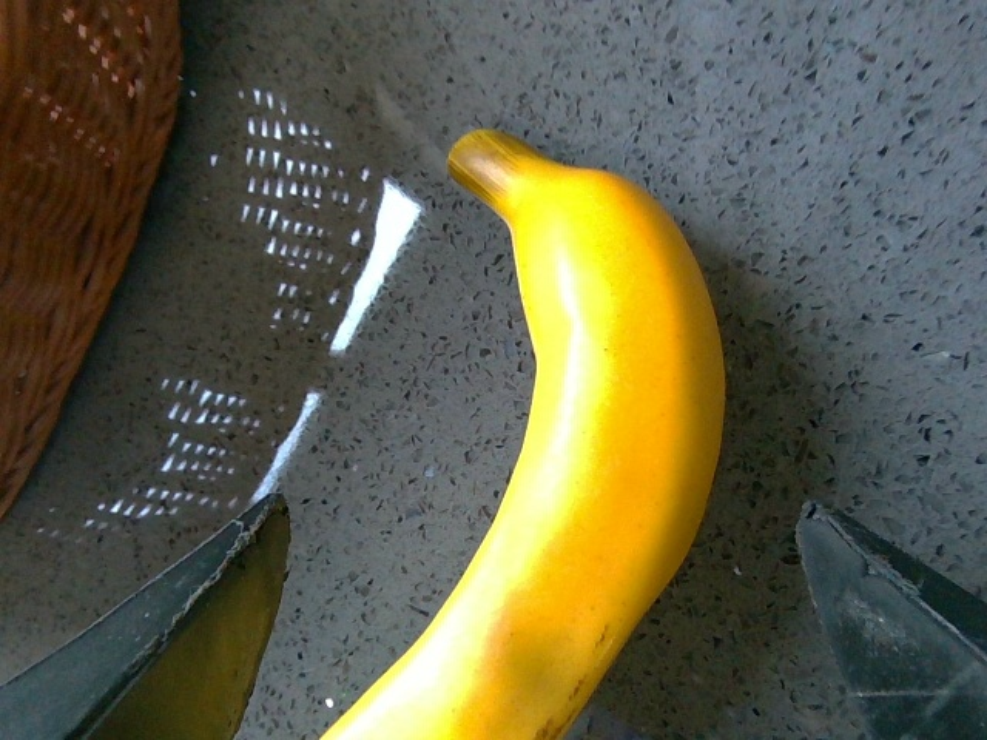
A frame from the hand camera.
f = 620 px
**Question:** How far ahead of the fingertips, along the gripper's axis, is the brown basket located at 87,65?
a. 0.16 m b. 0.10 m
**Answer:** b

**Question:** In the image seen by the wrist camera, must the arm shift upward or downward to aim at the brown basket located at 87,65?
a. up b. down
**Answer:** a

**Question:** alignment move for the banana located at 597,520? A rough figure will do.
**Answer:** right 0.01 m / down 0.00 m

